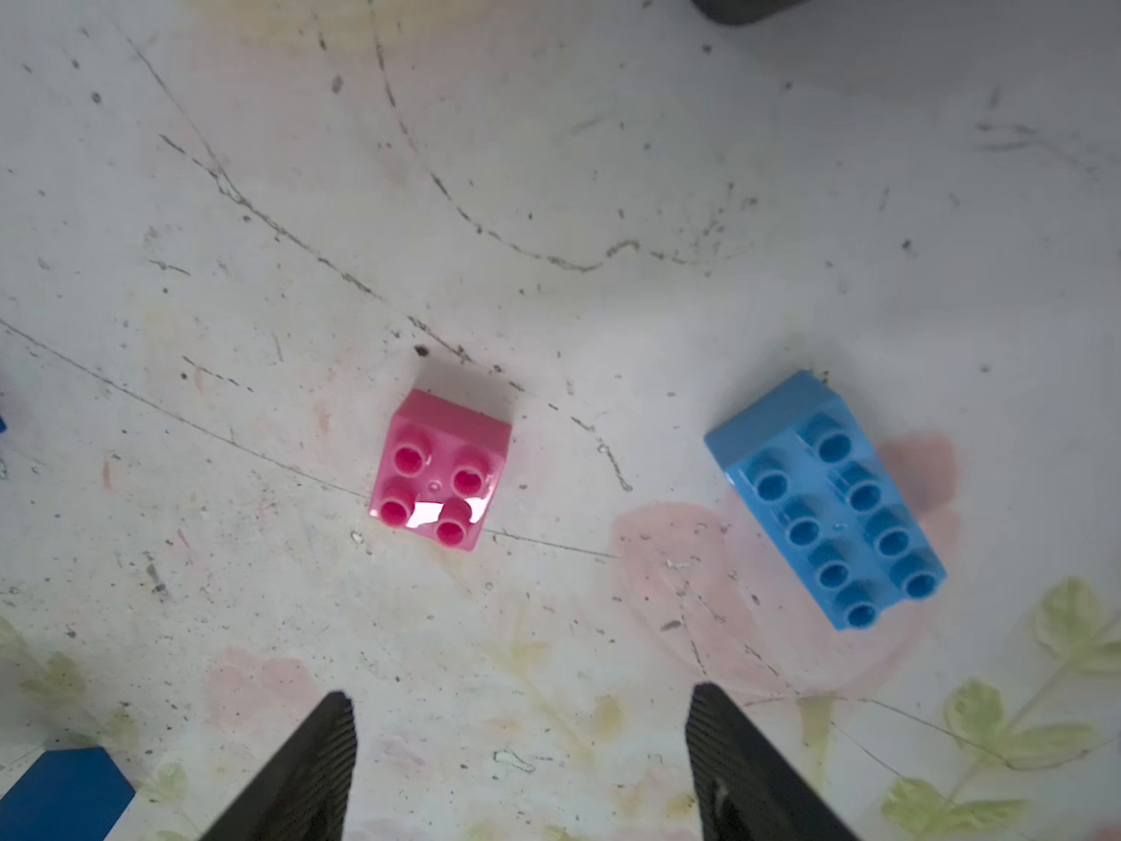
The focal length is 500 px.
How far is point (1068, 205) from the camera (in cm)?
11.6
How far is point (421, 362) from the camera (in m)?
0.14
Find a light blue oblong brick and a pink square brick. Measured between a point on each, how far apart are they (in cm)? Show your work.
Light blue oblong brick: pixel (827, 500), depth ~ 12.9 cm
Pink square brick: pixel (439, 470), depth ~ 13.4 cm
Difference across the image ~ 10.2 cm
Depth difference = 13.4 - 12.9 = 0.5 cm
Straight-line distance = sqrt(difference across the image**2 + depth difference**2) = sqrt(10.2**2 + 0.5**2) = 10.2 cm
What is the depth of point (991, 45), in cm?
10.6
